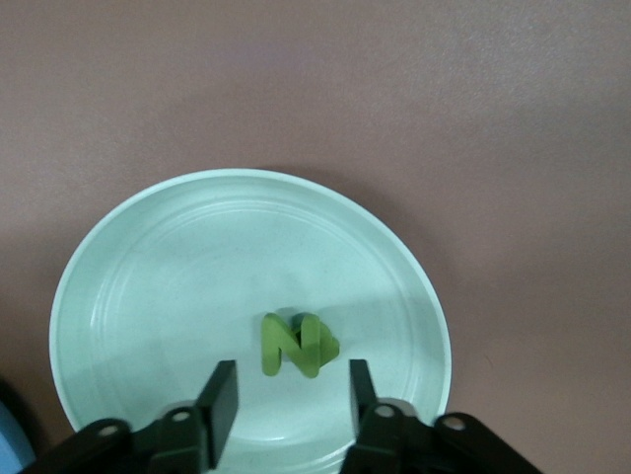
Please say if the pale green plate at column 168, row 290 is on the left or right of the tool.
The side of the gripper that the pale green plate at column 168, row 290 is on is the left.
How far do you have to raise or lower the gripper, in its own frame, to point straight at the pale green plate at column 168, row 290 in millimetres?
The gripper's vertical error to the pale green plate at column 168, row 290, expressed in its own frame, is 28 millimetres up.
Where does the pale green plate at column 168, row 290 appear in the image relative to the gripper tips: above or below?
The pale green plate at column 168, row 290 appears above the gripper tips in the image.
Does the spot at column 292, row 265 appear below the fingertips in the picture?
No.
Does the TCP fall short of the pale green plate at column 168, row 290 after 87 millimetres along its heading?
no
